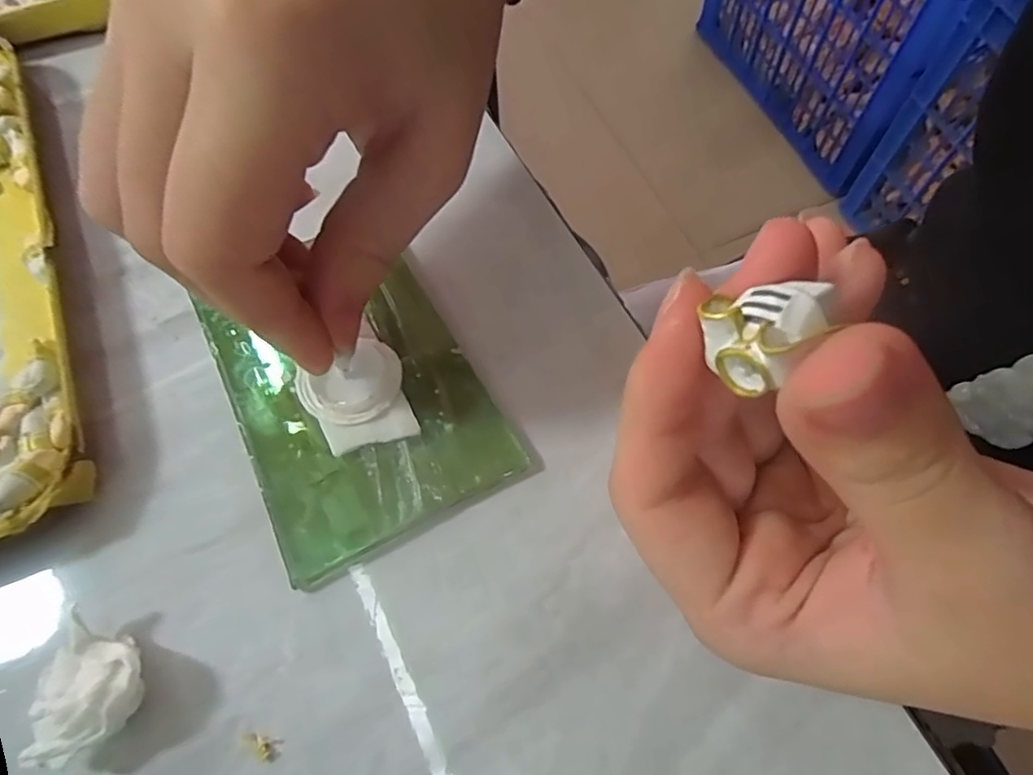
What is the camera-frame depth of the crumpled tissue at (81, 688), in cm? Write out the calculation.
Edge pixels: (115, 636), (55, 769)
Physical size parallel to the image plane ≈ 3.4 cm
Apparent size = sqrt((115 - 55)^2 + (769 - 636)^2) = 146 px
Focal length ≈ 570 px
Depth = focal length * physical size / apparent size = 570 * 3.4 / 146 = 13.3 cm
